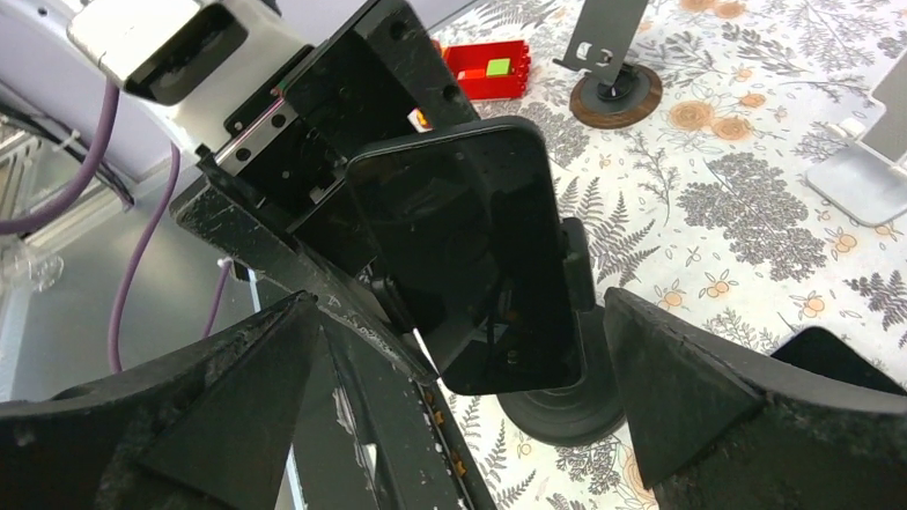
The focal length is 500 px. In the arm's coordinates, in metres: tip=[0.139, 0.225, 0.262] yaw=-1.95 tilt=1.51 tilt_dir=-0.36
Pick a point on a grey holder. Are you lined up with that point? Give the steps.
Grey holder: pixel (885, 174)
Going straight down, the gripper lands at: (594, 470)
Error right in the image ~ 0.252 m
Error up in the image ~ 0.189 m
Image right, in the arm's axes = (cos(yaw), sin(yaw)) = (cos(-1.95), sin(-1.95)) = (-0.370, -0.929)
Image up, in the arm's axes = (-sin(yaw), cos(yaw)) = (0.929, -0.370)
Move = error right * image right + error up * image up = 0.252 * (-0.370, -0.929) + 0.189 * (0.929, -0.370) = (0.082, -0.304) m
Goal = tip + move = (0.139, 0.225) + (0.082, -0.304) = (0.221, -0.079) m
Length of the move = sqrt(0.082**2 + (-0.304)**2) = 0.315 m
Lined up (within 0.02 m)? 0.315 >= 0.02, so no
